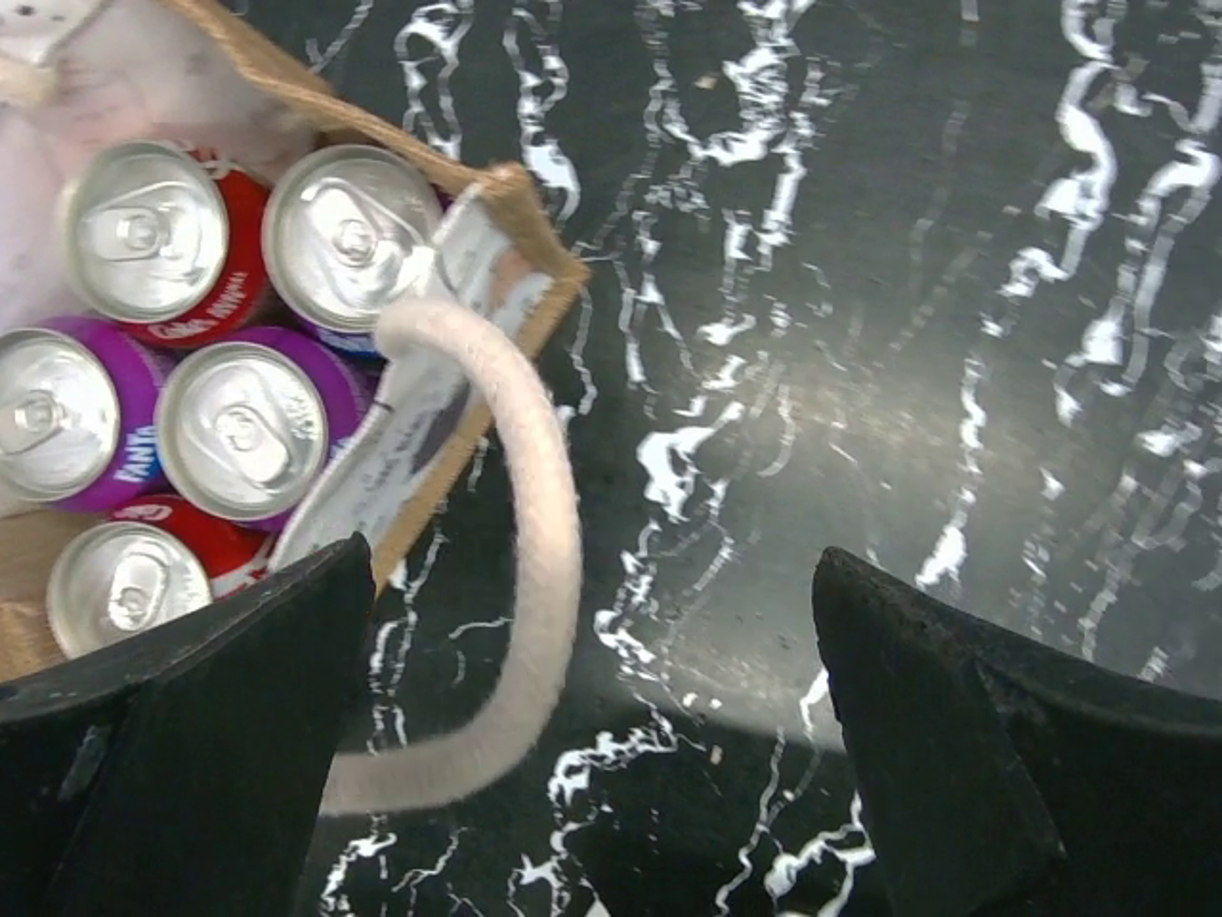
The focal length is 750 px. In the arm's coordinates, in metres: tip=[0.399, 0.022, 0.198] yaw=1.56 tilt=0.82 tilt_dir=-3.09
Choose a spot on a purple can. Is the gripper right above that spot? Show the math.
Purple can: at (79, 383)
Spot straight below the gripper: (624, 483)
Offset right in the picture ≈ -0.165 m
Offset up in the picture ≈ 0.039 m
Picture right, in the arm's axes = (cos(yaw), sin(yaw)) = (cos(1.56), sin(1.56)) = (0.011, 1.000)
Picture up, in the arm's axes = (-sin(yaw), cos(yaw)) = (-1.000, 0.011)
Move = offset right * picture right + offset up * picture up = -0.165 * (0.011, 1.000) + 0.039 * (-1.000, 0.011) = (-0.041, -0.165) m
Goal = tip + move = (0.399, 0.022) + (-0.041, -0.165) = (0.358, -0.143) m
Length of the move = sqrt((-0.041)^2 + (-0.165)^2) = 0.170 m
Lined up (within 0.02 m)? 0.170 >= 0.02, so no
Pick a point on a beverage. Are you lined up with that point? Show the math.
Beverage: at (159, 220)
Spot straight below the gripper: (624, 483)
Offset right in the picture ≈ -0.136 m
Offset up in the picture ≈ 0.088 m
Picture right, in the arm's axes = (cos(yaw), sin(yaw)) = (cos(1.56), sin(1.56)) = (0.011, 1.000)
Picture up, in the arm's axes = (-sin(yaw), cos(yaw)) = (-1.000, 0.011)
Move = offset right * picture right + offset up * picture up = -0.136 * (0.011, 1.000) + 0.088 * (-1.000, 0.011) = (-0.089, -0.135) m
Goal = tip + move = (0.399, 0.022) + (-0.089, -0.135) = (0.310, -0.113) m
Length of the move = sqrt((-0.089)^2 + (-0.135)^2) = 0.162 m
Lined up (within 0.02 m)? 0.162 >= 0.02, so no
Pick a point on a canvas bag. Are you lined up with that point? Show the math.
Canvas bag: at (493, 218)
Spot straight below the gripper: (624, 483)
Offset right in the picture ≈ -0.030 m
Offset up in the picture ≈ 0.081 m
Picture right, in the arm's axes = (cos(yaw), sin(yaw)) = (cos(1.56), sin(1.56)) = (0.011, 1.000)
Picture up, in the arm's axes = (-sin(yaw), cos(yaw)) = (-1.000, 0.011)
Move = offset right * picture right + offset up * picture up = -0.030 * (0.011, 1.000) + 0.081 * (-1.000, 0.011) = (-0.081, -0.029) m
Goal = tip + move = (0.399, 0.022) + (-0.081, -0.029) = (0.318, -0.007) m
Length of the move = sqrt((-0.081)^2 + (-0.029)^2) = 0.086 m
Lined up (within 0.02 m)? 0.086 >= 0.02, so no
